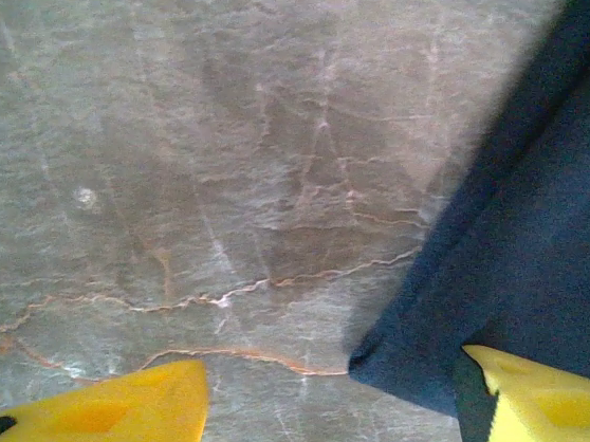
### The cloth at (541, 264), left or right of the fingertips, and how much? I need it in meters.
right: 0.05 m

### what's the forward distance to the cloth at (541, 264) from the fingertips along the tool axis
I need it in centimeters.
about 2 cm

